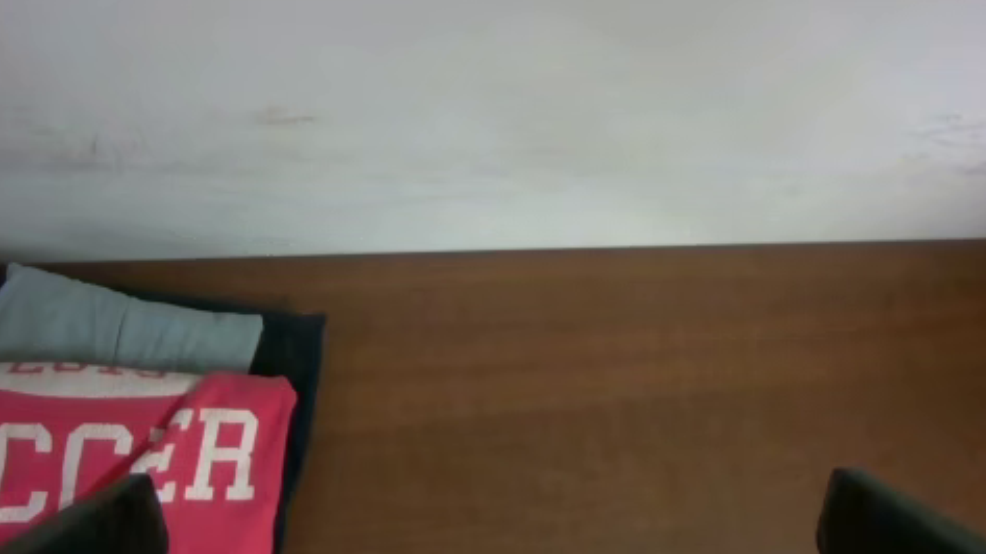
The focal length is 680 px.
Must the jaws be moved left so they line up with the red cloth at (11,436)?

Yes.

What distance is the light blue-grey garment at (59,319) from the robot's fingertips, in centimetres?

39.6 cm.

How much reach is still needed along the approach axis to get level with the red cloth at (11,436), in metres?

0.195 m.

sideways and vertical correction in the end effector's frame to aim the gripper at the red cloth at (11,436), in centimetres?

Left 24.5 cm and down 15.4 cm.

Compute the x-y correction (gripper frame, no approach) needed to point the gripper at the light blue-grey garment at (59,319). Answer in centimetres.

Left 25.8 cm and down 13.0 cm.

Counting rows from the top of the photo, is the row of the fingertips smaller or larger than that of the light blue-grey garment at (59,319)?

Larger.

